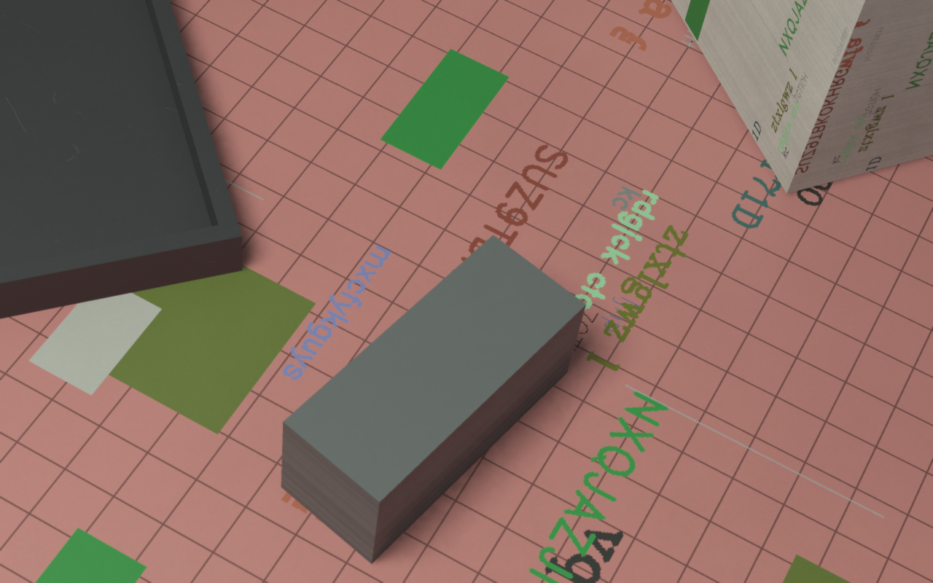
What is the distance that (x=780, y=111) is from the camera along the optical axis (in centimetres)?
40.8

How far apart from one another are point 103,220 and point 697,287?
133 millimetres

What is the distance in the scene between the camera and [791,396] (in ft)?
1.260

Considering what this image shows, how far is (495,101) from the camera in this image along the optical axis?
42.3 cm

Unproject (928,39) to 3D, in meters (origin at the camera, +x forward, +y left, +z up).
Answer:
(0.384, -0.100, 0.055)

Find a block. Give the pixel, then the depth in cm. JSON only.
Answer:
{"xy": [429, 397], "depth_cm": 34.4}

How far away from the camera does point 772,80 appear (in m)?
0.408

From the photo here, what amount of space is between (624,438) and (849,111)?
0.091 meters

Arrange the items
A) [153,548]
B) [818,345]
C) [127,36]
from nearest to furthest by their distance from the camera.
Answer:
[153,548]
[818,345]
[127,36]

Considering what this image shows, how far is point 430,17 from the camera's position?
43.7 centimetres

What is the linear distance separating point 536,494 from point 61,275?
0.357ft

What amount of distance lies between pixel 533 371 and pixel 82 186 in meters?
0.112

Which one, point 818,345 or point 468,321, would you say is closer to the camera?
point 468,321

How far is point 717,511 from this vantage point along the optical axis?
366 mm

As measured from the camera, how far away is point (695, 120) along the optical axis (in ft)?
1.398

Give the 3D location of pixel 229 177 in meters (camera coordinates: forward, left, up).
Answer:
(0.402, 0.054, 0.026)

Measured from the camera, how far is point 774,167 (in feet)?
1.370

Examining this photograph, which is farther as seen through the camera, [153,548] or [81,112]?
[81,112]
